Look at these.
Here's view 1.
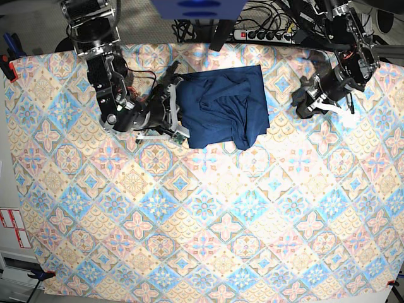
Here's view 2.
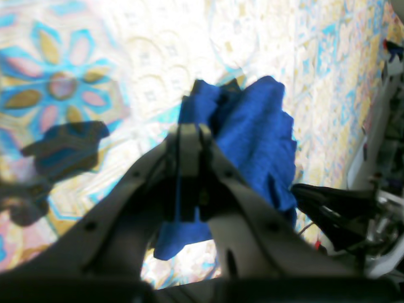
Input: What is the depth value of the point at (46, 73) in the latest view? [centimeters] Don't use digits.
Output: Thirteen centimetres
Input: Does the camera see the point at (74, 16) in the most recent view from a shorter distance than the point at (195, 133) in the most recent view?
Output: No
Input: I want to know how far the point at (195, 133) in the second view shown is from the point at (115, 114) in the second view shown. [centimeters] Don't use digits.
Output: Eight centimetres
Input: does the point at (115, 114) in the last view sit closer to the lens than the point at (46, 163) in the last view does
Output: No
